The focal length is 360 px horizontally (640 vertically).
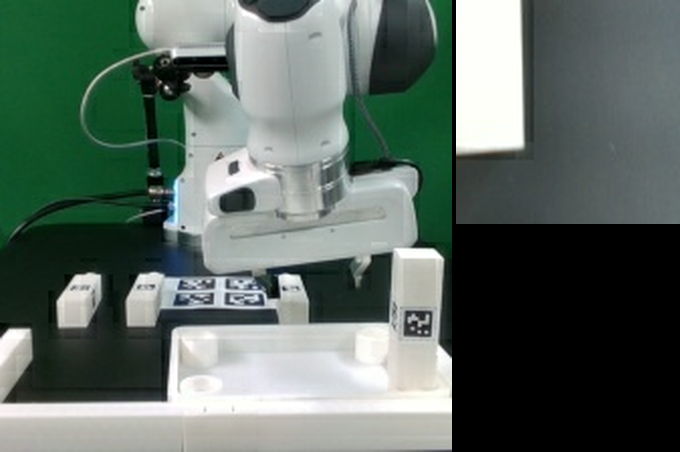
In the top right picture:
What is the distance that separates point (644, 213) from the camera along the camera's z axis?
144 millimetres

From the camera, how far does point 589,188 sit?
13.8 cm

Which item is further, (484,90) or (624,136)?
(624,136)

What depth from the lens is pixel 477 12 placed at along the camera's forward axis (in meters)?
0.099

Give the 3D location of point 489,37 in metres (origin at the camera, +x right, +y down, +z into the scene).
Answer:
(-0.022, -0.012, 0.100)

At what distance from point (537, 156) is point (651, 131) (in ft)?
0.148

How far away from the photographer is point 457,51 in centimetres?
9.7

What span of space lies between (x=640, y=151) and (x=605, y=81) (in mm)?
20

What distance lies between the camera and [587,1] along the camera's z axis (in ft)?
0.458

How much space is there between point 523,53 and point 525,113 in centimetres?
1.2

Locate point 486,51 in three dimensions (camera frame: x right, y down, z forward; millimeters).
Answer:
(-23, -10, 99)

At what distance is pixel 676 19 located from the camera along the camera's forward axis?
149mm

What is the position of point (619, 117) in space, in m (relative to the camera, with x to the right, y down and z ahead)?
(0.019, 0.001, 0.142)

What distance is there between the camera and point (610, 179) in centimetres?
14.0

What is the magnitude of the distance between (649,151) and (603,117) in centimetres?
2.0

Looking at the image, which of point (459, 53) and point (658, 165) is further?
point (658, 165)

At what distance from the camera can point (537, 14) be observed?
0.134 m

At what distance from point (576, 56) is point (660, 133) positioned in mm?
37

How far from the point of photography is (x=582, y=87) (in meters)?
0.139

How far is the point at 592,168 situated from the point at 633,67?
2.7 centimetres
